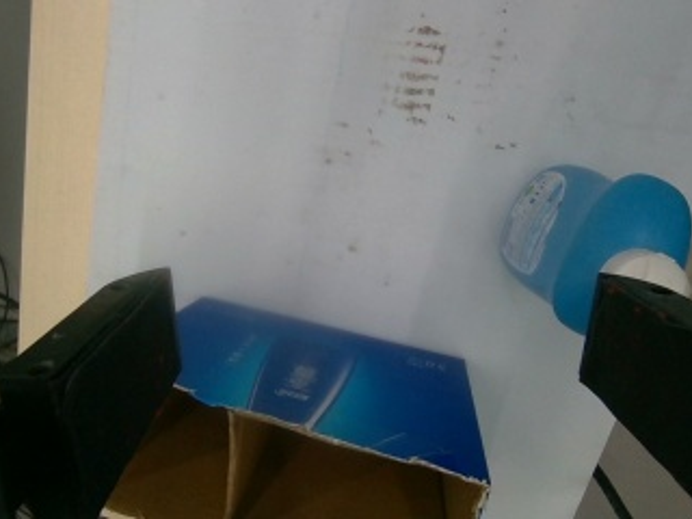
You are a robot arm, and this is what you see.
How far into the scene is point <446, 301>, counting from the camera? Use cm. ~41.3 cm
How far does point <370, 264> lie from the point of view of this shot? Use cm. ~41.2 cm
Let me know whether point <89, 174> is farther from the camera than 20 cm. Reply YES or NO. YES
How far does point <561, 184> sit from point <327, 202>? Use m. ~0.183 m
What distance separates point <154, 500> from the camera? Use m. ~0.306 m
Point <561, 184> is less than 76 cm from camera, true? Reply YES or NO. YES
